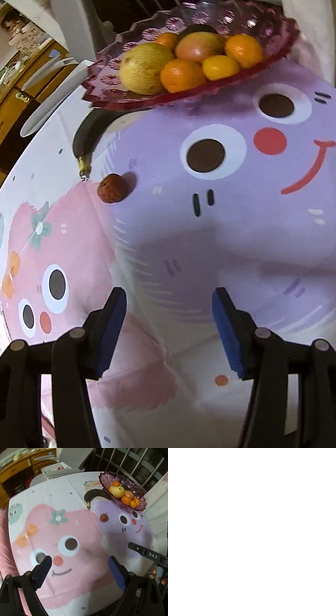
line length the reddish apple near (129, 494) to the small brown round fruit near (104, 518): 18.8cm
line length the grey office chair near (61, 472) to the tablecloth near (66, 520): 31.3cm
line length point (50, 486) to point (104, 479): 26.6cm
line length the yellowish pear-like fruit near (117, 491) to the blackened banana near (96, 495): 9.5cm
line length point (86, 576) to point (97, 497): 32.6cm
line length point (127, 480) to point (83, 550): 47.7cm
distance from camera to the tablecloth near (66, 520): 27.8cm
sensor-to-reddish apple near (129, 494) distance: 29.7cm
